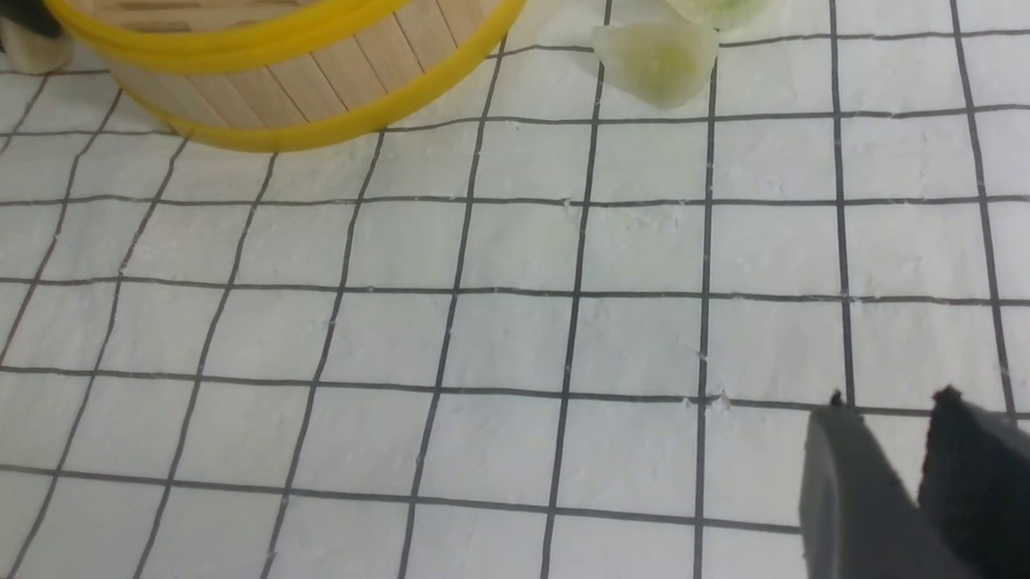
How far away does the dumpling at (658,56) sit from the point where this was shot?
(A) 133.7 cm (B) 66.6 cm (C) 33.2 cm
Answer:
C
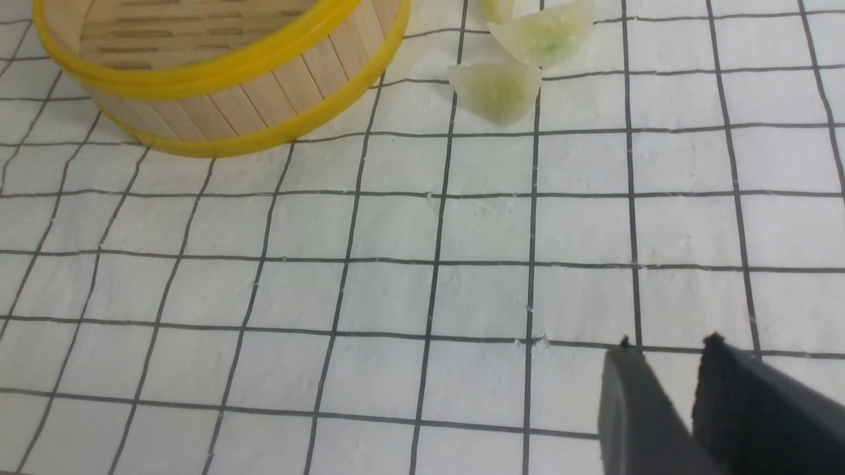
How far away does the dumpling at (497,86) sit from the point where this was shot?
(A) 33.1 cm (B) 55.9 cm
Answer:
A
